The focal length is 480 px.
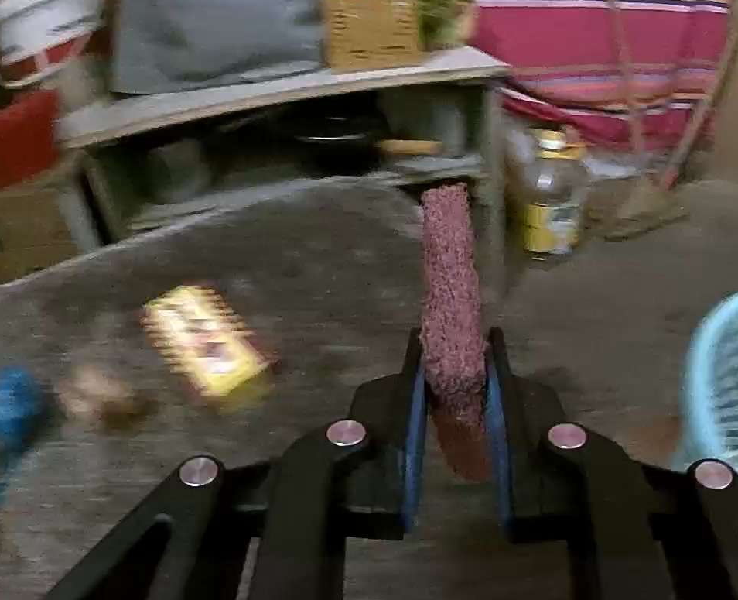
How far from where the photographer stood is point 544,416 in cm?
8.2

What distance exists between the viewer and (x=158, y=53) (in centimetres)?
79.0

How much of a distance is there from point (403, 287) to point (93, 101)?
2.962ft

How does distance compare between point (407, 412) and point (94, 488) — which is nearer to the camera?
point (407, 412)

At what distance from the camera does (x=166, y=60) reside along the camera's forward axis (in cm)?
79.3

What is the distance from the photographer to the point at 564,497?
0.066 m

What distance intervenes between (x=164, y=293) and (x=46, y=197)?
43.3cm

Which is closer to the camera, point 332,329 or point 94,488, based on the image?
point 94,488

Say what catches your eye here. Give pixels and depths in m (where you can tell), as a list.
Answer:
- grey stone bench (301, 261): 0.397 m
- yellow printed carton (206, 354): 0.302 m
- blue crumpled wrapper (12, 408)

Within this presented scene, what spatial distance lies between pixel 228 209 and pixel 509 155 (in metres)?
0.845

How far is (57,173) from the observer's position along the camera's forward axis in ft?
2.169

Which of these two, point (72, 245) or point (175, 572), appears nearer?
point (175, 572)

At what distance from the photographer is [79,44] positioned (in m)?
0.756

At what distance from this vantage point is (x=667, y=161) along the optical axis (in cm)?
127.3

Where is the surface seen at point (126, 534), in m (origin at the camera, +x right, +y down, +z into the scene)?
(-0.038, 0.036, 0.059)

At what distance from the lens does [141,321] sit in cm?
36.9

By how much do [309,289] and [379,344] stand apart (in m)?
0.084

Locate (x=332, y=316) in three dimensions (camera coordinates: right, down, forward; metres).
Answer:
(-0.026, 0.012, 0.342)
